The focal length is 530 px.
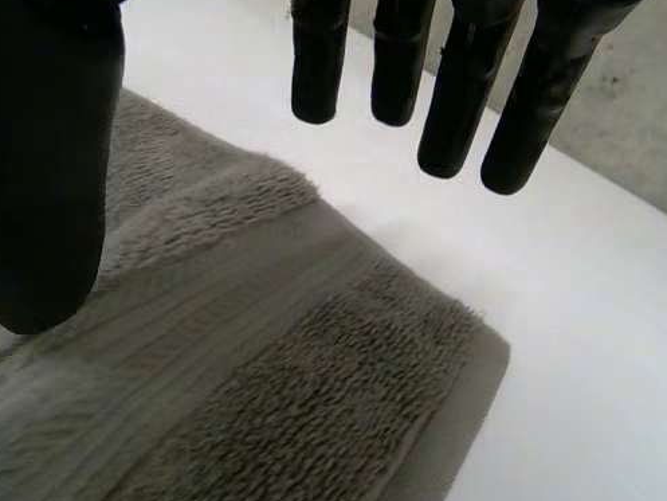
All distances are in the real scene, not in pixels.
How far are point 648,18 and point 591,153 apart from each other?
122mm

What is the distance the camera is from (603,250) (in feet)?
1.21

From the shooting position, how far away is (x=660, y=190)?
0.51m

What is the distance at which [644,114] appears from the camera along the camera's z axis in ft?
1.63

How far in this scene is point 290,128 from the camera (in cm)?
36.1

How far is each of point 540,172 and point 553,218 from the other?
9.2cm

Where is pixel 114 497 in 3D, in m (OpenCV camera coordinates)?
(-0.050, 0.056, 0.115)

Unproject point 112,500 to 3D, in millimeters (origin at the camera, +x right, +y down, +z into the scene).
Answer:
(-50, 56, 115)

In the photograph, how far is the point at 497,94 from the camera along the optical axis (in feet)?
1.84

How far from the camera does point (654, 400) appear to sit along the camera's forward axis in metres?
0.24

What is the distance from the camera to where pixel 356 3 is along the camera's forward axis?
621 mm

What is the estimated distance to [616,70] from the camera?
500 mm

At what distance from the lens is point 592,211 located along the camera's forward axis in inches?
16.89

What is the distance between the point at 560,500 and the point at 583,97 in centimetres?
45.0

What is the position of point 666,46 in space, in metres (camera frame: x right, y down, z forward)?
(0.289, -0.177, 0.474)

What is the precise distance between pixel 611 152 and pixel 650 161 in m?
0.03

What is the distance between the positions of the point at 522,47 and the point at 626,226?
215 mm
